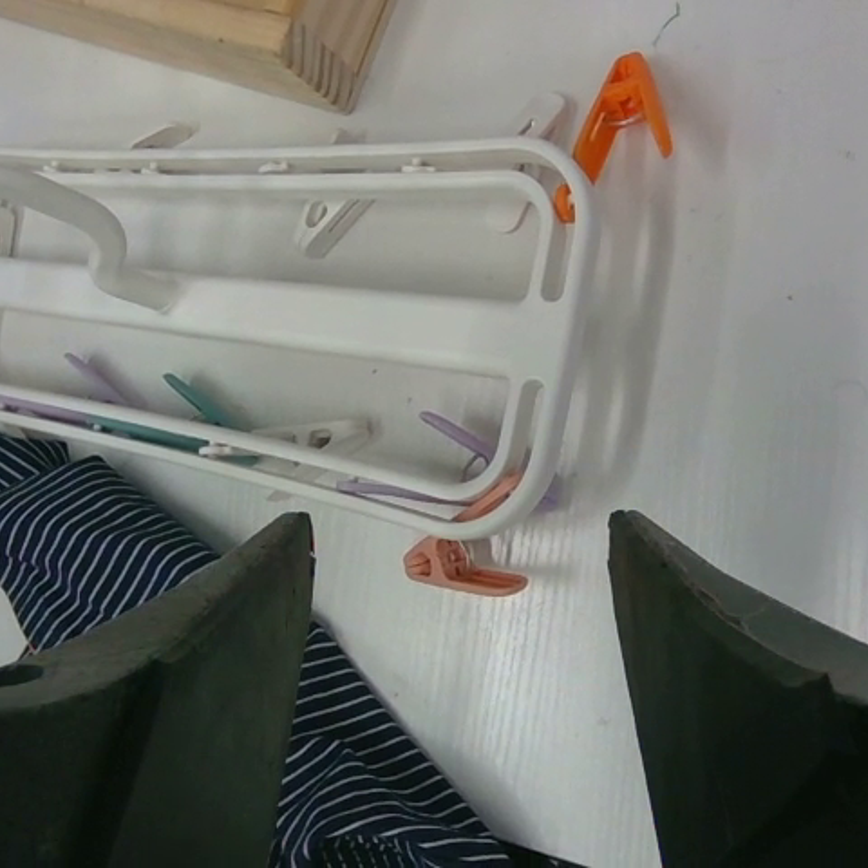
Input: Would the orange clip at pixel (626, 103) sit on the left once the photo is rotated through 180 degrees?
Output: Yes
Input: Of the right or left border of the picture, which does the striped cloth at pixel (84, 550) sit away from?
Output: Right
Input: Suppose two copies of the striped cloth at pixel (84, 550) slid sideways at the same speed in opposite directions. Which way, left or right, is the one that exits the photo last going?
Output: Right
